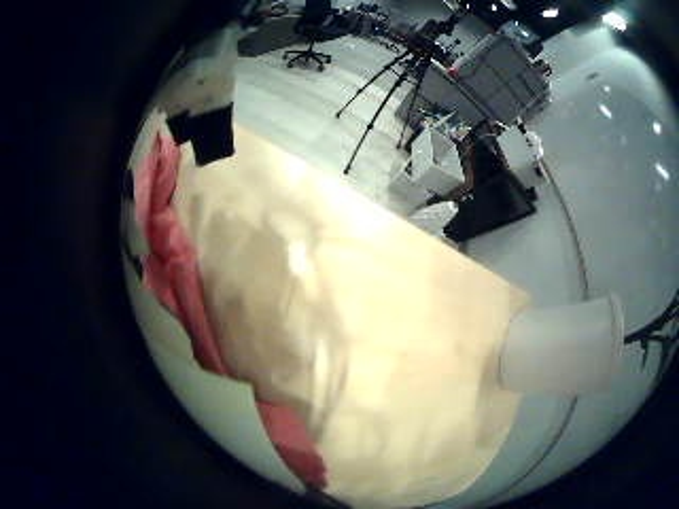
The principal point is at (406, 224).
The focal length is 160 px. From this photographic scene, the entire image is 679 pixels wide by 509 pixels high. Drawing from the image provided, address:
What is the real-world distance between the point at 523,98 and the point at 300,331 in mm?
1973

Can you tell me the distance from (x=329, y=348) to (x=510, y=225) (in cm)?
119.0

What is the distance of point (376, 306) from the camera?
0.454ft

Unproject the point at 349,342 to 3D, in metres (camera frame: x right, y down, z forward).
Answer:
(-0.050, 0.102, 0.112)

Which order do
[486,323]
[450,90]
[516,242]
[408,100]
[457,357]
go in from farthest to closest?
[408,100] > [450,90] > [516,242] > [486,323] > [457,357]

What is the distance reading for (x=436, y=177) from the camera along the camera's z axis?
3.189ft

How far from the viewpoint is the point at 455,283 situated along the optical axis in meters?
0.203

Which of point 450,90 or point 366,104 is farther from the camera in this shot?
point 366,104

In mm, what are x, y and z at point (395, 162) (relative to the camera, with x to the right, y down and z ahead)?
(-102, -540, 1332)

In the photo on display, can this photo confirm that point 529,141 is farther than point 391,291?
Yes

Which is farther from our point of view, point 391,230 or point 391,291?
point 391,230

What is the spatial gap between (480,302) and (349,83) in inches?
92.01

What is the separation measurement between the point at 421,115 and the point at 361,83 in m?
1.006

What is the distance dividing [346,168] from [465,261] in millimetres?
1016

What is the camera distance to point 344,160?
3.490 ft

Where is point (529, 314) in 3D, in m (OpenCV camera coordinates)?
(0.237, 0.177, 0.232)

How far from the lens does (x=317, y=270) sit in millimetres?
122

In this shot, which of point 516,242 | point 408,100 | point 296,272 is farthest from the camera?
point 408,100

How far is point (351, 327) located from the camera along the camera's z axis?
0.119 m

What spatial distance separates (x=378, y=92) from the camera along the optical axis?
1672 millimetres

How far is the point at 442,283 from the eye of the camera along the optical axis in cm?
19.2

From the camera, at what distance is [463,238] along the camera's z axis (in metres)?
1.324

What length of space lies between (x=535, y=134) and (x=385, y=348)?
106.1 cm
